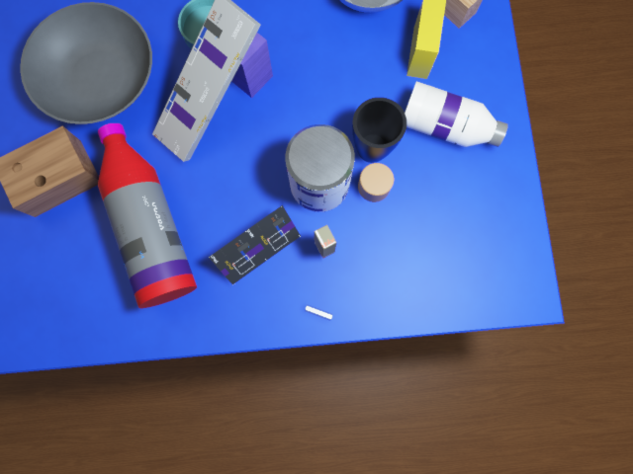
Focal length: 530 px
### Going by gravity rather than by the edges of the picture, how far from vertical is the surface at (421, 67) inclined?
0°

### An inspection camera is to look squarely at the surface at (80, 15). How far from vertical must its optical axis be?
56°

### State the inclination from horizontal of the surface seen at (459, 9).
90°

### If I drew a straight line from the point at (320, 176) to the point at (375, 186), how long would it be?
4 in

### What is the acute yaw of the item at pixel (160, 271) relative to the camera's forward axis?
21°

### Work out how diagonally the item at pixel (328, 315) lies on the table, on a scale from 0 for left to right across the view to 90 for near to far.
20°

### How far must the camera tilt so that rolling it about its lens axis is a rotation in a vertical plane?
80°

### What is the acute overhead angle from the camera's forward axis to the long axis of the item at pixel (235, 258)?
55°

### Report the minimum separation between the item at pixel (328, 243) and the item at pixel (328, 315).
2 in

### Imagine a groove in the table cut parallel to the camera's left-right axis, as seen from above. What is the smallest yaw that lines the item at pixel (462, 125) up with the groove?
20°

